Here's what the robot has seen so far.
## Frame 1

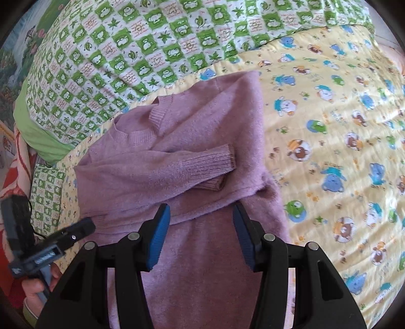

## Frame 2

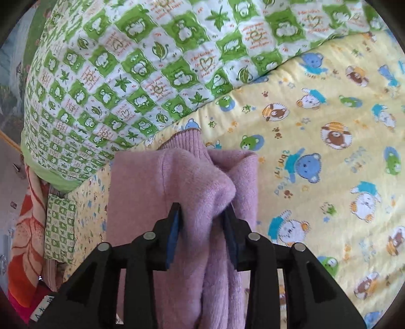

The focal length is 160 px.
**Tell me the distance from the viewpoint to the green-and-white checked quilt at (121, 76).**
about 169 mm

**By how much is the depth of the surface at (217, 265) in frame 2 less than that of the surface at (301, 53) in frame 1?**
97 mm

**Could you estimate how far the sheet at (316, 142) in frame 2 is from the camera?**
about 111 mm

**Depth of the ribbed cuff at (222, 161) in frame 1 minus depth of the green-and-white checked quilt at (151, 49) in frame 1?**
about -71 mm

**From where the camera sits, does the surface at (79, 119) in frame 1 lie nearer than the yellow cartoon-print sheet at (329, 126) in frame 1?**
no

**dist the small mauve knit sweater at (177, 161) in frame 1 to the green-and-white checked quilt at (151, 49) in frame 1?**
about 253 mm

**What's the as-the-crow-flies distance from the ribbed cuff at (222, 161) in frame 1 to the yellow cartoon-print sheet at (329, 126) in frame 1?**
about 155 mm

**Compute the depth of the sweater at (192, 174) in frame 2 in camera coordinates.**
about 114 mm

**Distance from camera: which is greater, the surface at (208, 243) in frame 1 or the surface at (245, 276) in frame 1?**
the surface at (208, 243) in frame 1

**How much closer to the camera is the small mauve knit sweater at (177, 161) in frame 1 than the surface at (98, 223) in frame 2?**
131 mm

